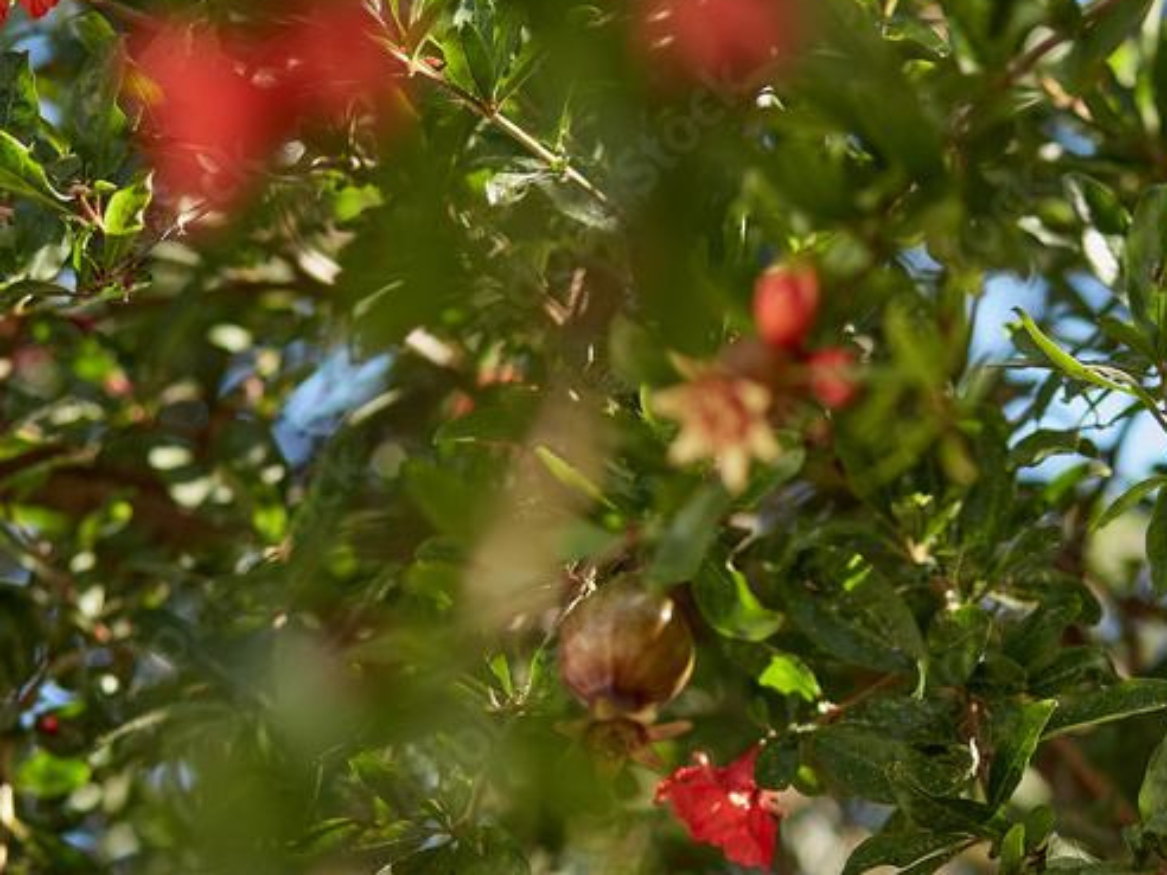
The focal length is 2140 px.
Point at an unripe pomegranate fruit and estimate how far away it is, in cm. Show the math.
Location: (625, 650)
Endpoints: (617, 717), (634, 582)
Span in the image = √((634 − 617)² + (717 − 582)²) = 136 px
Physical span ≈ 4.1 cm
Distance from the camera = focal length × physical span / span in the image = 2140 × 4.1 / 136 = 64.5 cm
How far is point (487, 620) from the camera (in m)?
0.644
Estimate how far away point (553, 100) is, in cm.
63.4
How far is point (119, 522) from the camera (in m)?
0.859
